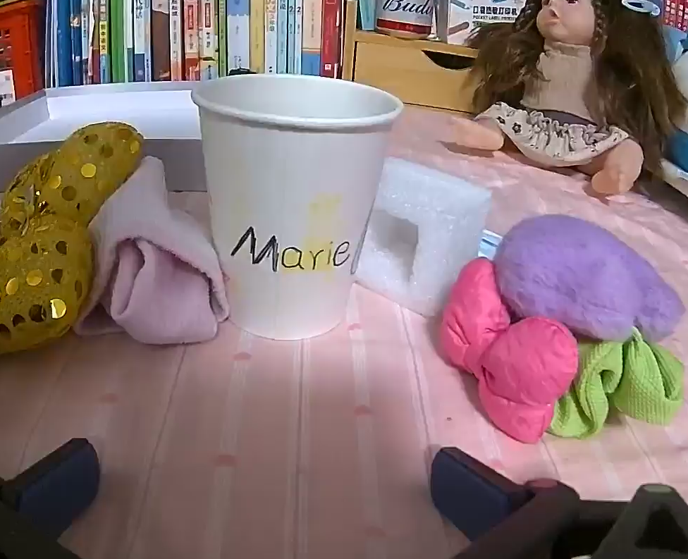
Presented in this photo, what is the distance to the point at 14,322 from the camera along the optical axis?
14.4 cm

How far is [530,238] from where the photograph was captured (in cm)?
17.1

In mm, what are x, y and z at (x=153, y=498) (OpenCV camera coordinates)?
(-53, 61, 132)

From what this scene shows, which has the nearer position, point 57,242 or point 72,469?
point 72,469

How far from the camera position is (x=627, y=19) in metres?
0.40

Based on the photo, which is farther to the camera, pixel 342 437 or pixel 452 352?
pixel 452 352

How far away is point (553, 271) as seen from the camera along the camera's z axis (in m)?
0.16

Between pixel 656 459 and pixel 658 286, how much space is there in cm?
6.5

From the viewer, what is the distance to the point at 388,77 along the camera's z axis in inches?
23.33

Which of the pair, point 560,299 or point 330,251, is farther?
point 330,251

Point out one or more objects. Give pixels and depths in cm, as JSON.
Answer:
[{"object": "padded pink bow", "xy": [508, 363], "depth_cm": 15.7}]

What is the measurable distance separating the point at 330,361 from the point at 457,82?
19.90 inches

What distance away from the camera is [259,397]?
0.568 feet

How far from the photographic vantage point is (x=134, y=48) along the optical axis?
0.57 m

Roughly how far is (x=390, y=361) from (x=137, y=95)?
42.3cm

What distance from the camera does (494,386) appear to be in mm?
165

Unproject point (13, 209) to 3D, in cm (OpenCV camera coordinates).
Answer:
(-13.8, -3.3, 19.0)

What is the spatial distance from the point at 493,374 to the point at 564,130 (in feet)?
1.21
